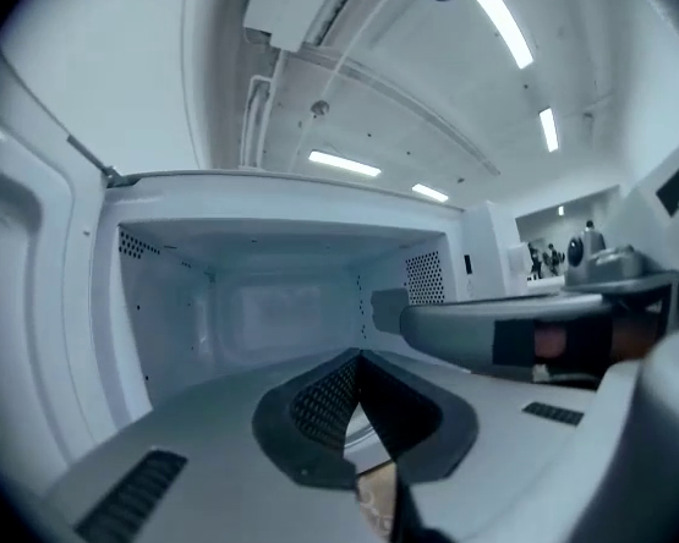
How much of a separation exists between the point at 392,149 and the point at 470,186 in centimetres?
257.9

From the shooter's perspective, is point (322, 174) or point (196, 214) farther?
point (322, 174)

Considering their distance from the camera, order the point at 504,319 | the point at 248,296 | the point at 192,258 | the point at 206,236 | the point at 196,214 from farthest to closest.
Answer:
1. the point at 248,296
2. the point at 192,258
3. the point at 206,236
4. the point at 196,214
5. the point at 504,319

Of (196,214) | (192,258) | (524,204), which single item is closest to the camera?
(196,214)

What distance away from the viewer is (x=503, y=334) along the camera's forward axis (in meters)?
0.055

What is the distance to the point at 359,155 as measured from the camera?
10.773 ft

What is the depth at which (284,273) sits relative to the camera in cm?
36.4

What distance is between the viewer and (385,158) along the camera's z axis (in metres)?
3.313

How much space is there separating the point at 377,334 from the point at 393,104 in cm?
318.8

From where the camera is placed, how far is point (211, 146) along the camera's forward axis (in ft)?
5.439

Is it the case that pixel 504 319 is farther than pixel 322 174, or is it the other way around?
pixel 322 174

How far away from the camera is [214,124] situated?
5.075 ft

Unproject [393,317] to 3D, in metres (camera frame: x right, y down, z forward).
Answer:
(0.083, 0.073, 0.277)

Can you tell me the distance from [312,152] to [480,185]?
14.333ft

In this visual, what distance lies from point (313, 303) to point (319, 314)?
26mm

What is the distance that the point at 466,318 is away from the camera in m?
0.070

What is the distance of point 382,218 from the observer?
142 millimetres

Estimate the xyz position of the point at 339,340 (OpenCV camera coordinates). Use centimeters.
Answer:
(-0.1, 14.7, 38.0)

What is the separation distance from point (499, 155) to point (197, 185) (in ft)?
16.169

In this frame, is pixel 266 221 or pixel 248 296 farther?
pixel 248 296

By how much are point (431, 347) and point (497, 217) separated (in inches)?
7.18

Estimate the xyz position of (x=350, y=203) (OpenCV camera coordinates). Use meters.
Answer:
(0.008, -0.051, 0.133)

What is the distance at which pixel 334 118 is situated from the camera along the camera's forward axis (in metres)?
2.419
